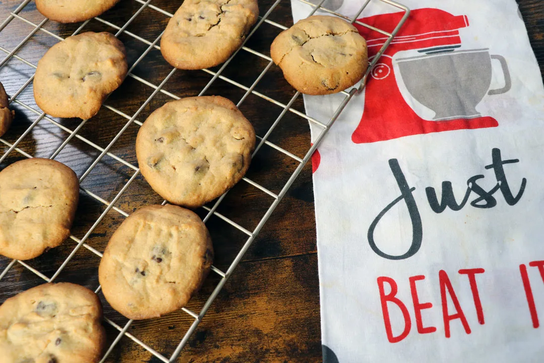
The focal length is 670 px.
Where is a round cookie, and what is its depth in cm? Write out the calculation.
Pixel: (195, 149)
Edges: (142, 173), (250, 124)
Apparent size = sqrt((250 - 142)^2 + (173 - 124)^2) = 119 px
Real size ≈ 6.8 cm
Distance from the camera = focal length * real size / apparent size = 670 * 6.8 / 119 = 38.3 cm
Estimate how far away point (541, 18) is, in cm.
44.3
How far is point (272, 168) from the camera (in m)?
0.403
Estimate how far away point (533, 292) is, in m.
0.370
